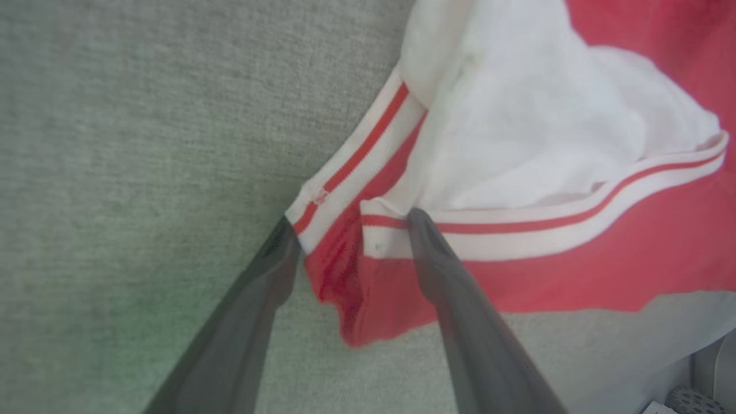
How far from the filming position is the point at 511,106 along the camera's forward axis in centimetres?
10.1

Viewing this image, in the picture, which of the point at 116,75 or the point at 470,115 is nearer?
the point at 116,75

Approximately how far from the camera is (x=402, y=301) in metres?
0.111

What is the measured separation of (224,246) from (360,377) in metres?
0.087

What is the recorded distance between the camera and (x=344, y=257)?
9.9 centimetres

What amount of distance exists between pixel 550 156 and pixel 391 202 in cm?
7.1

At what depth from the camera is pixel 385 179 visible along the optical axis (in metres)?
0.099

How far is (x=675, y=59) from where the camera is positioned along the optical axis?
5.19 inches

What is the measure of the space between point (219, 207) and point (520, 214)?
0.117m

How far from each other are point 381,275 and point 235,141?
0.067 m

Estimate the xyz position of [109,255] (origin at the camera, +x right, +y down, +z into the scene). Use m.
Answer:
(-0.074, 0.018, 0.079)

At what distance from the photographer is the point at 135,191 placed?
7.7cm

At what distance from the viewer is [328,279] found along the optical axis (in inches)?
3.93

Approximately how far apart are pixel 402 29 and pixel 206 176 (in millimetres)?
76

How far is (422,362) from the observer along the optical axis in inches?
5.24

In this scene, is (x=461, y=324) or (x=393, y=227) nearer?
(x=461, y=324)

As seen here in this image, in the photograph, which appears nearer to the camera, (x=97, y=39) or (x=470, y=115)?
(x=97, y=39)

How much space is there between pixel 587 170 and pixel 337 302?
12.2cm

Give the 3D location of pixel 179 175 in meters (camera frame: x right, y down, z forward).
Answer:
(-0.053, -0.006, 0.079)

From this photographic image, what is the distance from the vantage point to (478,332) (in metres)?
0.061

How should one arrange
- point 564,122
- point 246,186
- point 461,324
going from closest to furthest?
point 461,324 < point 246,186 < point 564,122

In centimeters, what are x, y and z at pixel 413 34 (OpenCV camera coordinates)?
(1.5, -5.1, 8.8)

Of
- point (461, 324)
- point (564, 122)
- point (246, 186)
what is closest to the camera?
point (461, 324)
